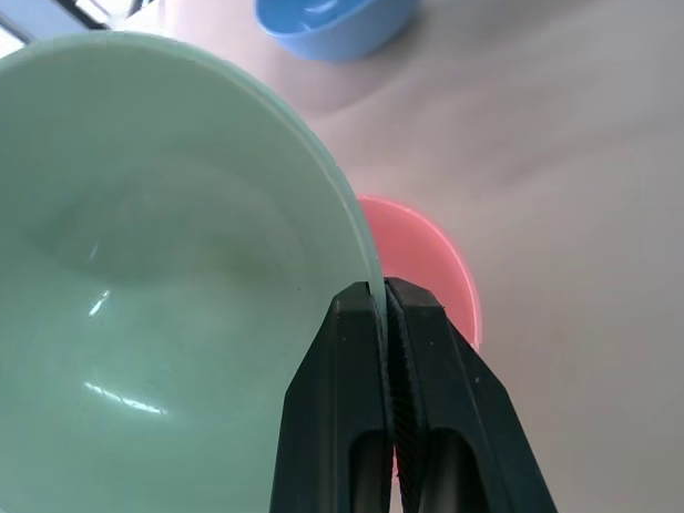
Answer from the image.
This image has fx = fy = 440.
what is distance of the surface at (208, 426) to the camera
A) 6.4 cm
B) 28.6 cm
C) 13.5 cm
C

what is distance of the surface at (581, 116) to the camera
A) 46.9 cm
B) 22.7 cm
B

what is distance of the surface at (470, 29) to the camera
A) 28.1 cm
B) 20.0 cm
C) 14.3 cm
A

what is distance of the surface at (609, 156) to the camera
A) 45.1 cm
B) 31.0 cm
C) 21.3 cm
C

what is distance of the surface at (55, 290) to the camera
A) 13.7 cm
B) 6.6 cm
A

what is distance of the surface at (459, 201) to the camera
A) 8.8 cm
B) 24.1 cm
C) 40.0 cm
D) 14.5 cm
B

